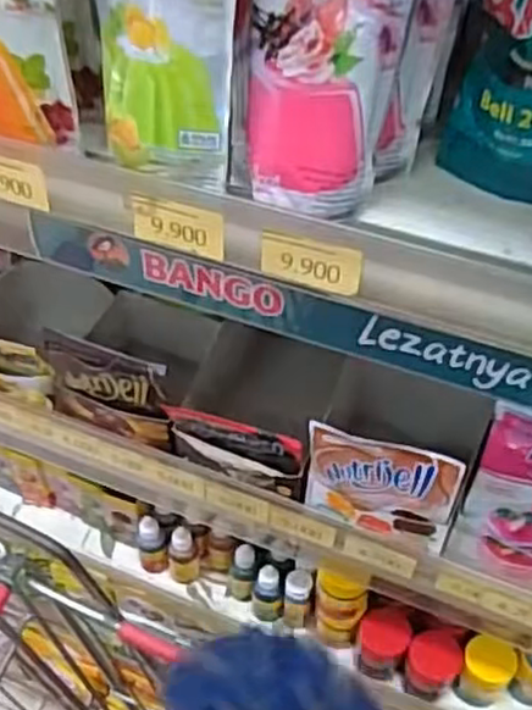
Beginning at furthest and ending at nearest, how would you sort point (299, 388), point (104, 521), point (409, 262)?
point (104, 521), point (299, 388), point (409, 262)

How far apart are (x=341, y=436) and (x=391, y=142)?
178mm

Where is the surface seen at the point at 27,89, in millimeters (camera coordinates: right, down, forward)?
(-130, -142, 468)

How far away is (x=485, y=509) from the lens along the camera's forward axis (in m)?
0.571

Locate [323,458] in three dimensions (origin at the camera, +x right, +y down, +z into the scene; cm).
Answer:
(3.8, 6.9, 55.5)

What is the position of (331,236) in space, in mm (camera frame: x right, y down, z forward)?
(30, -55, 414)

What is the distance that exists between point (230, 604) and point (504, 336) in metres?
0.480

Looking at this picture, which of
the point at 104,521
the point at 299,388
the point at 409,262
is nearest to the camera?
the point at 409,262

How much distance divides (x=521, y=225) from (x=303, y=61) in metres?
0.143

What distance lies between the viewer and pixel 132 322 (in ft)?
2.290

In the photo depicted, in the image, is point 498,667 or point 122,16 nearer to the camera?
point 122,16

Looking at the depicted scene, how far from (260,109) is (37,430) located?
34.2 centimetres

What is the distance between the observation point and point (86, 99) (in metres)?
0.511

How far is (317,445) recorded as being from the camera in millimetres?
549

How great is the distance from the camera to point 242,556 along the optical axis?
0.759 m

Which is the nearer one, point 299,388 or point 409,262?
point 409,262

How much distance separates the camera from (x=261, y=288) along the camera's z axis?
0.455 m

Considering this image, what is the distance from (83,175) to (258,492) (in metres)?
0.262

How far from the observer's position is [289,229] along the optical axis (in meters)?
0.420

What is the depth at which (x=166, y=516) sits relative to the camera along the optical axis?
791 millimetres

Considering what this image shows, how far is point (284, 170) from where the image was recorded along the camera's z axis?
45.5cm

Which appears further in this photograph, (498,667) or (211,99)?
(498,667)

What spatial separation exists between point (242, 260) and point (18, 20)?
16.6cm
